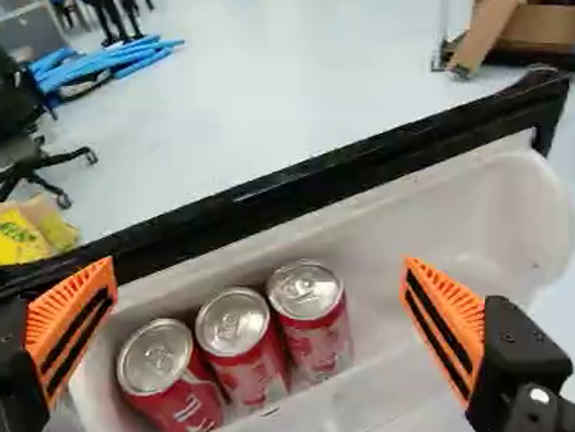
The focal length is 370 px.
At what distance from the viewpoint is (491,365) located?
12.3cm

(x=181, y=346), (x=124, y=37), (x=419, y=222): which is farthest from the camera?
(x=124, y=37)

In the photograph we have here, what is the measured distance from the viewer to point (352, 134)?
175.3cm

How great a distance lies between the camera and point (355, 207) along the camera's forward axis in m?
0.265

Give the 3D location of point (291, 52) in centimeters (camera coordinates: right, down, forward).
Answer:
(2.7, -124.1, 270.3)

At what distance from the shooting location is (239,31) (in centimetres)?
337.7

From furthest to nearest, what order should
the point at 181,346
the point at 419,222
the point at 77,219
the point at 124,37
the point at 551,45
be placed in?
1. the point at 124,37
2. the point at 551,45
3. the point at 77,219
4. the point at 419,222
5. the point at 181,346

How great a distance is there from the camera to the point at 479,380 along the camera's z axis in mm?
128

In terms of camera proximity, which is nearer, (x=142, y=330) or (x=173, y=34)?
(x=142, y=330)

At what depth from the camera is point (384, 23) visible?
2838 millimetres

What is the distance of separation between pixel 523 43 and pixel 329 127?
1063mm

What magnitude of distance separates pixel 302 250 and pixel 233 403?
0.131 meters

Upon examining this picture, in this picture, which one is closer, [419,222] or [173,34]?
[419,222]

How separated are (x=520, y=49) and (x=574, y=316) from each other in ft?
4.872

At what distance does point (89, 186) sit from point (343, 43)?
202.3 cm

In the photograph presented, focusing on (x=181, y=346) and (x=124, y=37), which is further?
(x=124, y=37)

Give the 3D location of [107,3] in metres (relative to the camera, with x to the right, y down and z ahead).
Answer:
(-1.893, -2.233, 3.524)

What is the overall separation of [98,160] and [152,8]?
4304mm

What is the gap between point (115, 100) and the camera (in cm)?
258.0

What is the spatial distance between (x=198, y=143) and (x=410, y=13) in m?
2.175

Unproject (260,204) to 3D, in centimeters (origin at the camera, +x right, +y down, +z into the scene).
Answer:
(-1.8, -0.8, 24.0)

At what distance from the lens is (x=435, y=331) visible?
157 millimetres

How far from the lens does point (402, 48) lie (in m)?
2.413
